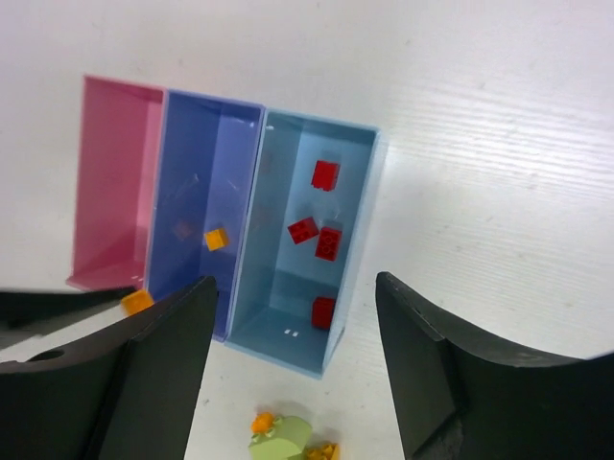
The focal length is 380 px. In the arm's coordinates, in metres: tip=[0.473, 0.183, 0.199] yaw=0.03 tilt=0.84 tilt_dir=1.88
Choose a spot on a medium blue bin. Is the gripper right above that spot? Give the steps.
Medium blue bin: at (282, 277)
Where the gripper would land: (360, 242)
Gap right in the picture ≈ -0.069 m
Gap up in the picture ≈ -0.033 m
Picture right, in the arm's axes = (cos(yaw), sin(yaw)) = (cos(0.03), sin(0.03)) = (1.000, 0.030)
Picture up, in the arm's axes = (-sin(yaw), cos(yaw)) = (-0.030, 1.000)
Move = gap right × picture right + gap up × picture up = -0.069 × (1.000, 0.030) + (-0.033) × (-0.030, 1.000) = (-0.068, -0.035) m
Goal = tip + move = (0.473, 0.183) + (-0.068, -0.035) = (0.405, 0.148) m
Distance to move = √((-0.068)² + (-0.035)²) = 0.076 m
Lined up (within 0.02 m)? 0.076 ≥ 0.02, so no
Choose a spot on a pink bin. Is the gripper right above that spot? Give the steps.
Pink bin: at (122, 112)
Where the gripper would land: (360, 242)
Gap right in the picture ≈ -0.195 m
Gap up in the picture ≈ 0.109 m
Picture right, in the arm's axes = (cos(yaw), sin(yaw)) = (cos(0.03), sin(0.03)) = (1.000, 0.030)
Picture up, in the arm's axes = (-sin(yaw), cos(yaw)) = (-0.030, 1.000)
Move = gap right × picture right + gap up × picture up = -0.195 × (1.000, 0.030) + 0.109 × (-0.030, 1.000) = (-0.198, 0.103) m
Goal = tip + move = (0.473, 0.183) + (-0.198, 0.103) = (0.275, 0.286) m
Distance to move = √((-0.198)² + 0.103²) = 0.223 m
Lined up (within 0.02 m)? 0.223 ≥ 0.02, so no
